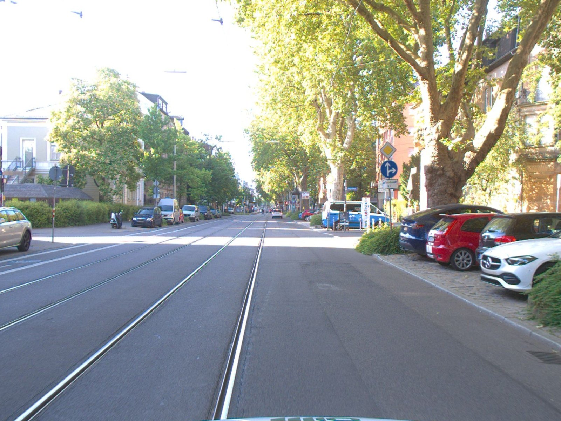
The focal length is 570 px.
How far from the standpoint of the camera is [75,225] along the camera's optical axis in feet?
137

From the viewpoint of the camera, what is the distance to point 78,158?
48630 millimetres

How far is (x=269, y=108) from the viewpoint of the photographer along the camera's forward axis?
1938 inches

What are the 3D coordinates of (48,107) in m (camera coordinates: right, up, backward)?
(-24.69, 10.49, -60.57)

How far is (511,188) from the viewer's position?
1481 inches

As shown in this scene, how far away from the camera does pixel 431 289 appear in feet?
37.6

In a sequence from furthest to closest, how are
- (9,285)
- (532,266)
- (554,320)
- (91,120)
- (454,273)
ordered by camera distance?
(91,120), (454,273), (9,285), (532,266), (554,320)

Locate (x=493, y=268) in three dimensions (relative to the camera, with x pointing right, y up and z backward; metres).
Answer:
(3.84, -0.99, -10.16)

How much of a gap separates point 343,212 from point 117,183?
21.7 m

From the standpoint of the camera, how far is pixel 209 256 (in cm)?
1800

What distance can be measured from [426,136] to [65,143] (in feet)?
129

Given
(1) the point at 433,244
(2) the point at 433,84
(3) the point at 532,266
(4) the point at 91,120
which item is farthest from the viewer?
(4) the point at 91,120

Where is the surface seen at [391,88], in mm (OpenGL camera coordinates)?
(10286, 10747, -52256)

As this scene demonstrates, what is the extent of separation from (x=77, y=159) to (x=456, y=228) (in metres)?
40.8

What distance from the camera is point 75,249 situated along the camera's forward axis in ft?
70.5

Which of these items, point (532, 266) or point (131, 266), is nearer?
point (532, 266)

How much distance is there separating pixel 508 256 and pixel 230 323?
5045mm

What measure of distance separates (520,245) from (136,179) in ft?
168

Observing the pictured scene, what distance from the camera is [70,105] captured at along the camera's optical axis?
167 ft

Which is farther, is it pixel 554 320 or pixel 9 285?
pixel 9 285

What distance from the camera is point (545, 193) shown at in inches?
1466

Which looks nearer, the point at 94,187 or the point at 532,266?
the point at 532,266

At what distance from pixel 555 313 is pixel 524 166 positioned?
3137 cm
